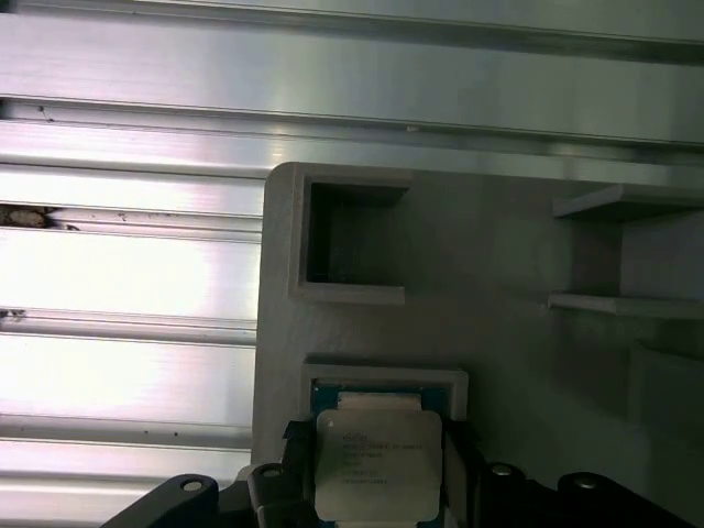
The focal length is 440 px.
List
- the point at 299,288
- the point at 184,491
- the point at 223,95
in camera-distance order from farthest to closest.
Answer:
the point at 223,95 → the point at 299,288 → the point at 184,491

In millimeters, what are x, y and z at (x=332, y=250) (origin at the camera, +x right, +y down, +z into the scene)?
(-7, -7, 160)

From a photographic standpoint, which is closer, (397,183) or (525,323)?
(397,183)

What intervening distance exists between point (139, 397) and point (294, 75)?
0.447 feet

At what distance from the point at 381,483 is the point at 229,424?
0.062 metres

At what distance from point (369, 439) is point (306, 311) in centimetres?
4.9

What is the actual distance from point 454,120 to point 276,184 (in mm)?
73

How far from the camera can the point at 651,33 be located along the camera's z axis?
0.169 metres

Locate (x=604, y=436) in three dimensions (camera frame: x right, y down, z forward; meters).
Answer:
(0.096, 0.063, 0.164)

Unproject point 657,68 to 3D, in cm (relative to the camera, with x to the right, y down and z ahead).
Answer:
(12.0, -7.9, 16.9)

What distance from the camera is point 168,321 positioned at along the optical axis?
0.165 metres

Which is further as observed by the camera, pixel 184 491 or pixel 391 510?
pixel 391 510

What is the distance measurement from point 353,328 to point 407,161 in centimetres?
6.7

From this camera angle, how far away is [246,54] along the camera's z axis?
16.4cm

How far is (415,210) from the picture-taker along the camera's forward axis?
16.1 cm

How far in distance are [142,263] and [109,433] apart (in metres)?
0.067

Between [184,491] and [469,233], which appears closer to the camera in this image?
[184,491]

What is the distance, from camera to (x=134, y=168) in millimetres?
165

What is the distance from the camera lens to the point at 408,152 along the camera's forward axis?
0.547ft

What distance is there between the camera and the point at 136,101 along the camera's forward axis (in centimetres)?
16.3

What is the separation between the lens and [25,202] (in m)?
0.163

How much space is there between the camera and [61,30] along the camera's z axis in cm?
16.2

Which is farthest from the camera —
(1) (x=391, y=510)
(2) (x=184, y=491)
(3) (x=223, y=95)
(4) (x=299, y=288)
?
(3) (x=223, y=95)
